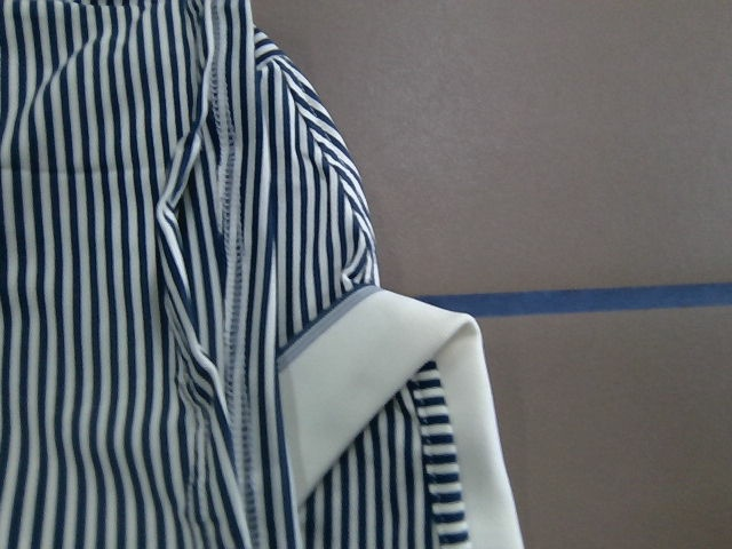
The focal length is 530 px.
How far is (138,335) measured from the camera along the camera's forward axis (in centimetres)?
19.1

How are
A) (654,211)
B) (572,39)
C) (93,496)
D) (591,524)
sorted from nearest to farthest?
(93,496) < (591,524) < (654,211) < (572,39)

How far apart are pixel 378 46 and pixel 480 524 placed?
0.205 metres

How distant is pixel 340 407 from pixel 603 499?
4.24 inches

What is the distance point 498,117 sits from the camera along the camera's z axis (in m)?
0.241

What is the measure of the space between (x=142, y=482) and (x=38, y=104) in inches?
5.89

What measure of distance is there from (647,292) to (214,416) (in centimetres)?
18.4

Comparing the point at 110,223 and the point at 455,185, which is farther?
the point at 455,185

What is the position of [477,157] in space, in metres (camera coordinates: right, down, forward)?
(0.049, -0.051, 0.234)

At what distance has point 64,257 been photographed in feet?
0.642

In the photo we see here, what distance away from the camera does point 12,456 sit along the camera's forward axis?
17.7cm

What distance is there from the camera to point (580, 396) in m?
0.211

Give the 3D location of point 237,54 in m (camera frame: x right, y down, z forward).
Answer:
(-0.054, -0.091, 0.220)

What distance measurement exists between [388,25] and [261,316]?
0.151 metres

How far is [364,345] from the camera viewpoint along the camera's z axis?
0.633ft

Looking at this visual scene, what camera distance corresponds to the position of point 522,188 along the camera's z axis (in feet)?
0.763

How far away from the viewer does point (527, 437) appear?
0.204 m

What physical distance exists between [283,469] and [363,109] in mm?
152

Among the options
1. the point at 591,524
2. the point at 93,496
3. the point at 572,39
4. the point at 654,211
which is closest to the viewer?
the point at 93,496

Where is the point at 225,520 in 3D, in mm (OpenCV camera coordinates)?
(-47, 82, 175)

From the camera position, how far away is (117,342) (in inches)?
7.48

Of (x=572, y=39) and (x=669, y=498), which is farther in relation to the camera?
(x=572, y=39)
